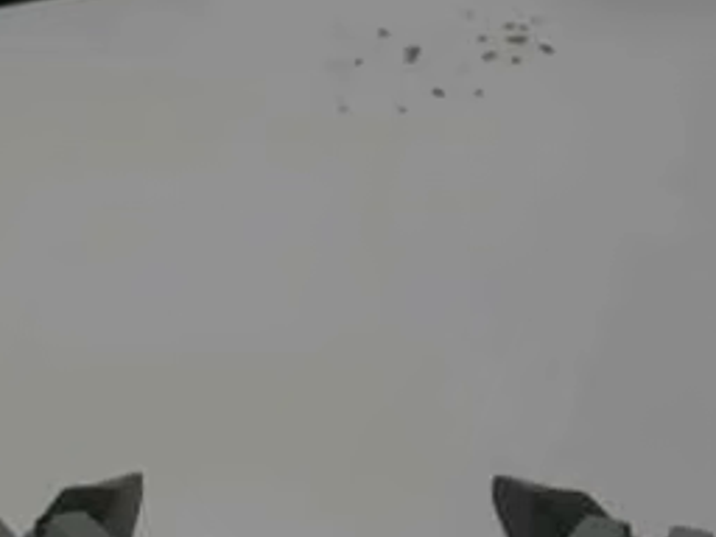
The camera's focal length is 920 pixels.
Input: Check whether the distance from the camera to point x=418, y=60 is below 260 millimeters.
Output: no
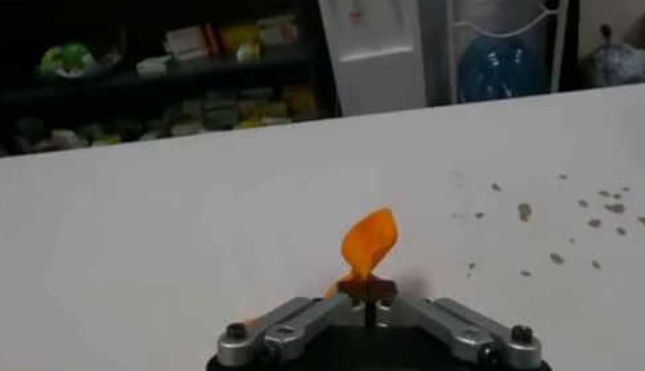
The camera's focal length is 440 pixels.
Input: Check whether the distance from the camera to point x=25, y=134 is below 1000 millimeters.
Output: no
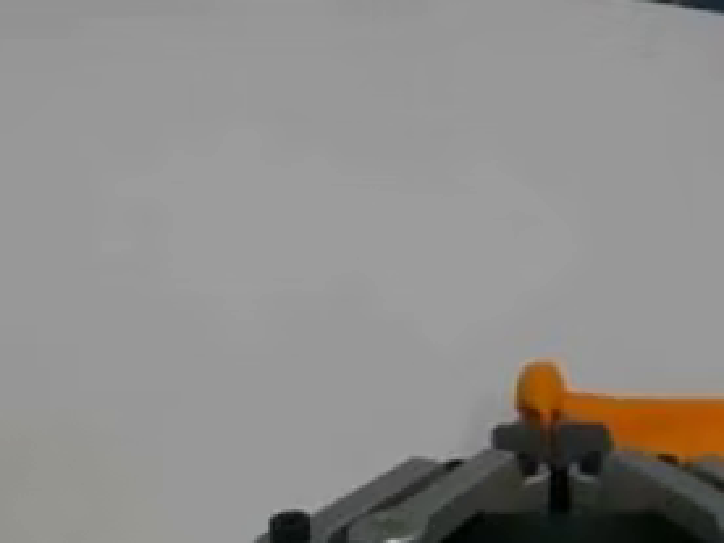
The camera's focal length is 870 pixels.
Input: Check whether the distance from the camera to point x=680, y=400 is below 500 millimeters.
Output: yes
